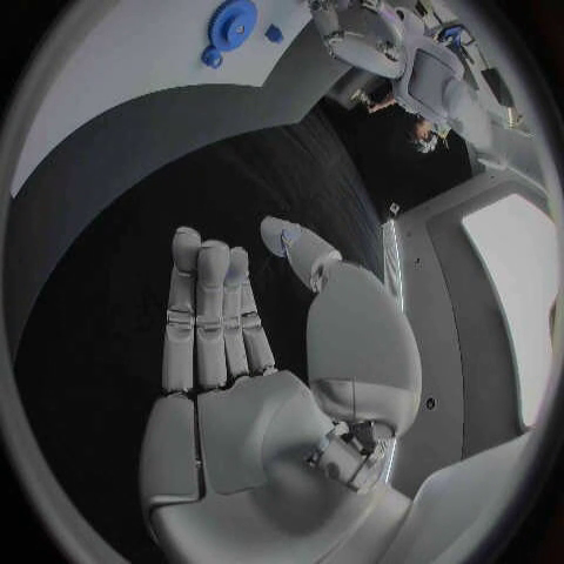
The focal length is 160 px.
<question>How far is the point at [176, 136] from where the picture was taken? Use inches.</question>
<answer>Close to 7.6 in.</answer>
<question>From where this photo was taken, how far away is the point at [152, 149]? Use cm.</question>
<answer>That's 16.8 cm.</answer>
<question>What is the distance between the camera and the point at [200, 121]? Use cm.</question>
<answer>Estimated at 21.0 cm.</answer>
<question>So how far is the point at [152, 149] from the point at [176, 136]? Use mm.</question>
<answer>About 48 mm.</answer>
